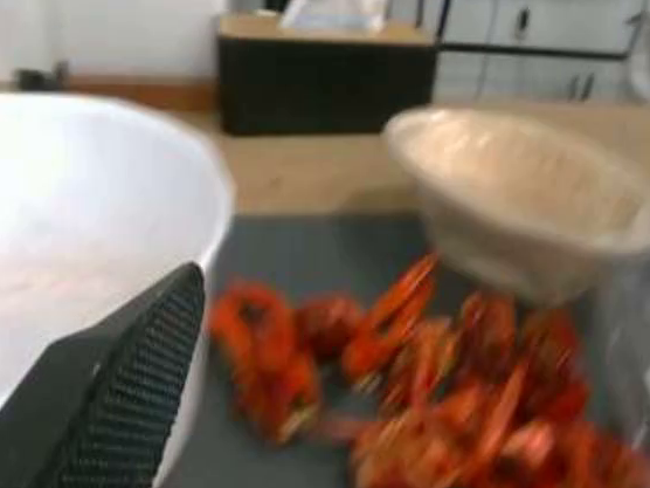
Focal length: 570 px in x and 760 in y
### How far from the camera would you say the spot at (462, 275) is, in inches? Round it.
16

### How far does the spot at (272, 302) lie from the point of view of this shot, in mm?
362

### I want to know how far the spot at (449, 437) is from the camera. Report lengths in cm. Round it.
29

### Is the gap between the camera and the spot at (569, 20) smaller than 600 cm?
Yes.

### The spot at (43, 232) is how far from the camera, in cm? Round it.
36

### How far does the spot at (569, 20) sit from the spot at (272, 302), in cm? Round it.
291

